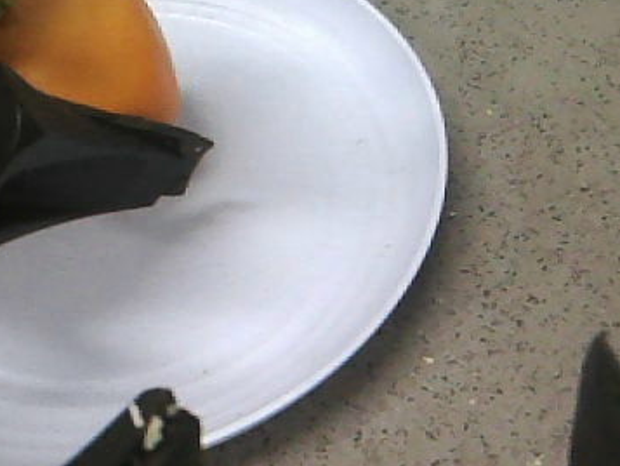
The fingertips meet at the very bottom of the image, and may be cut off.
Q: Compute the x-y correction (tool frame, no approach) needed to point the gripper at the orange at 70,25. (in mm)
A: 85 millimeters left / 35 millimeters up
Q: Is the plate at 228,294 positioned to the left or right of the gripper in this frame?
A: Left
Q: How far forward is the plate at 228,294, measured from the fingertips along where the gripper points in mm?
A: 153 millimeters
Q: Project the fingertip-to-orange at 70,25 vector onto the approach axis: how long is it in mm?
A: 141 millimeters
